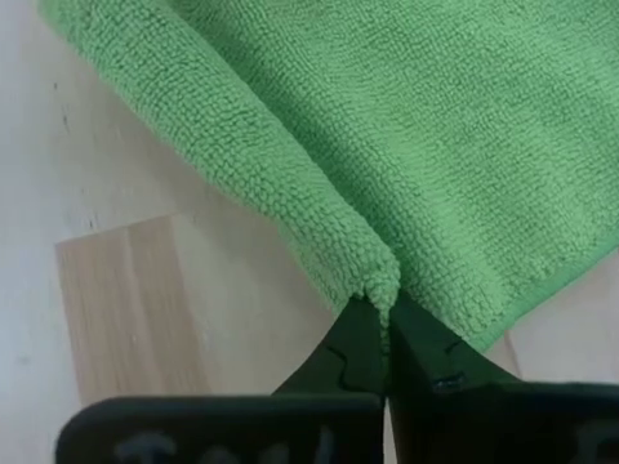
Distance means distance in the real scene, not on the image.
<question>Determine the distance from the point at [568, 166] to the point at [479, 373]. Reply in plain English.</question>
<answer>The straight-line distance between the point at [568, 166] and the point at [479, 373] is 9.9 cm.</answer>
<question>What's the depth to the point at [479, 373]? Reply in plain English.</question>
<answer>The z-distance from the camera to the point at [479, 373] is 6.2 cm.</answer>
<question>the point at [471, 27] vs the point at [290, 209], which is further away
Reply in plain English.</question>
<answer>Between the point at [471, 27] and the point at [290, 209], the one lying at greater depth is the point at [471, 27].</answer>
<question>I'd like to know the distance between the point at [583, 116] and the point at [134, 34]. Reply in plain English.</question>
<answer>From the point at [583, 116] to the point at [134, 34] it is 14.1 cm.</answer>
